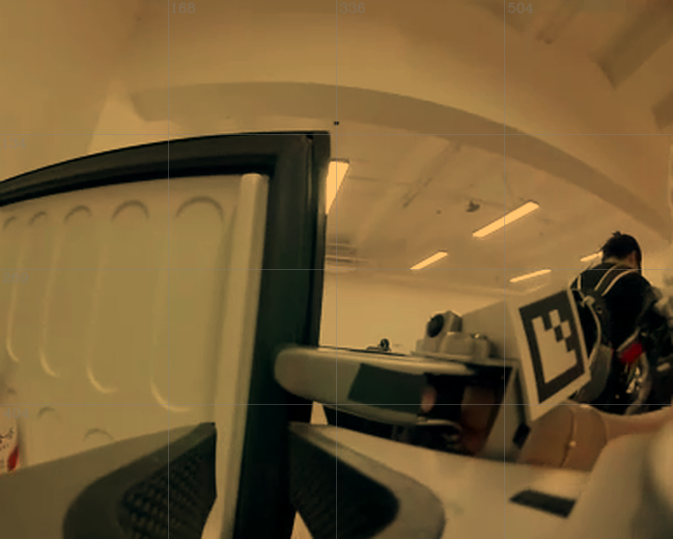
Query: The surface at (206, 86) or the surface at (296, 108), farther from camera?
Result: surface at (296, 108)
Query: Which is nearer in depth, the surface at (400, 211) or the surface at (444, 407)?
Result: surface at (444, 407)
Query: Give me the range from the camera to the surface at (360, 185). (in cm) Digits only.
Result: 375.7
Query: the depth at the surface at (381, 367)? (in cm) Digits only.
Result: 12.5
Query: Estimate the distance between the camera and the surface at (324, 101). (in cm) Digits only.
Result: 118.2
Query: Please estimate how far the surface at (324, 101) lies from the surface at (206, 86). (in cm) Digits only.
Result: 55.5
